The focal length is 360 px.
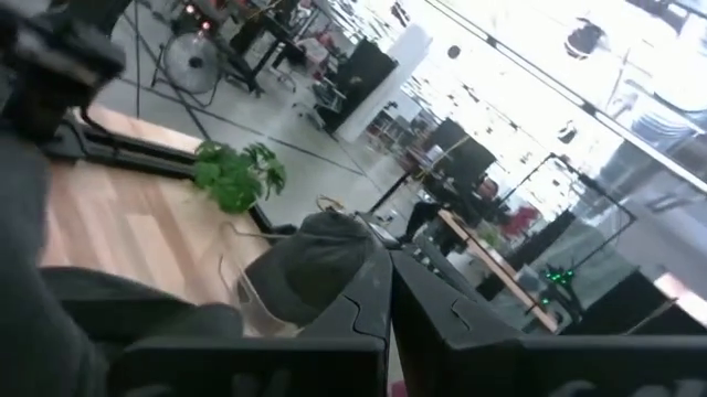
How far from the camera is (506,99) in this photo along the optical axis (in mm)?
3802

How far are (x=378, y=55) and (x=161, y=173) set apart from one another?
3989mm

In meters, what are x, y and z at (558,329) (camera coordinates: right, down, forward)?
(1.611, 1.020, 2.805)

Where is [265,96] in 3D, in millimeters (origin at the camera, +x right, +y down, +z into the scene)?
(-1127, -1319, 4524)

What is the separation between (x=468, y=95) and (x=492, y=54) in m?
0.48

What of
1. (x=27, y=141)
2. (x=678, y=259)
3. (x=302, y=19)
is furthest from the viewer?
(x=302, y=19)

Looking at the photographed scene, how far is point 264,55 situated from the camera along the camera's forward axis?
4198 millimetres

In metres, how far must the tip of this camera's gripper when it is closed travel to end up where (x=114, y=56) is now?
0.23

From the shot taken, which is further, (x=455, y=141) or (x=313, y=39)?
(x=313, y=39)

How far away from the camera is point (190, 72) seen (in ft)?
10.01

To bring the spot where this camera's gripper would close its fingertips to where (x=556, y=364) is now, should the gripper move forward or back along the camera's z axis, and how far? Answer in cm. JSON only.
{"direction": "back", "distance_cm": 7.4}

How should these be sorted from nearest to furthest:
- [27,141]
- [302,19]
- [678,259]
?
[27,141], [678,259], [302,19]

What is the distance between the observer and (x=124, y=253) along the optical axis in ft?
1.50

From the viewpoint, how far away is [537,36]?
11.970 feet

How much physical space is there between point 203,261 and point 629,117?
4.16 meters

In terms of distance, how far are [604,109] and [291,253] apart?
4014 mm

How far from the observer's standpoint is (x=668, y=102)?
10.823 ft

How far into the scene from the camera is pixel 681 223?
10.863ft

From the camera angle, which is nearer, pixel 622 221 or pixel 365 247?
pixel 365 247

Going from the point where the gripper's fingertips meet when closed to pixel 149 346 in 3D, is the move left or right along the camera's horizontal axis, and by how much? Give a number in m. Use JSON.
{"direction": "left", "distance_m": 0.031}

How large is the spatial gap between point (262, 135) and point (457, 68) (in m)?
2.25

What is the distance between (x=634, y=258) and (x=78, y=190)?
4325 millimetres

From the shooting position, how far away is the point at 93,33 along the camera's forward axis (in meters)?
0.22

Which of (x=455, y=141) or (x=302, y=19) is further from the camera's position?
(x=302, y=19)

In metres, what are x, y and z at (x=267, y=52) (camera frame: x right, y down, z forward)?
(-1.022, -1.747, 4.197)

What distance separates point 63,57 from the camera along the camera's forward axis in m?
0.21

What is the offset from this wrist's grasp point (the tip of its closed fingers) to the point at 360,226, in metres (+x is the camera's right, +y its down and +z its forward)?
(-0.002, 0.021, 0.427)
